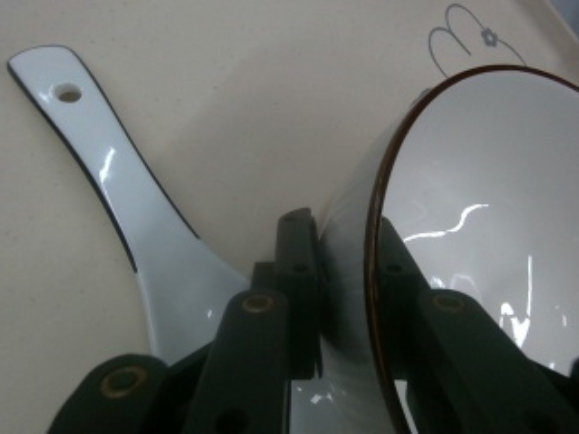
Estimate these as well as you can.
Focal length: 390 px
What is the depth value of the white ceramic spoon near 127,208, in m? Approx. 0.11 metres
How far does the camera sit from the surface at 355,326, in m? Approx. 0.07 metres
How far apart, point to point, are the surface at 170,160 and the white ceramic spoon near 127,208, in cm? Approx. 2 centimetres
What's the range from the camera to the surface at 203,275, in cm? Approx. 10 centimetres
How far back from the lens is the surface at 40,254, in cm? Approx. 10 centimetres
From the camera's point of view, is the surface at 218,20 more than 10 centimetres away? Yes
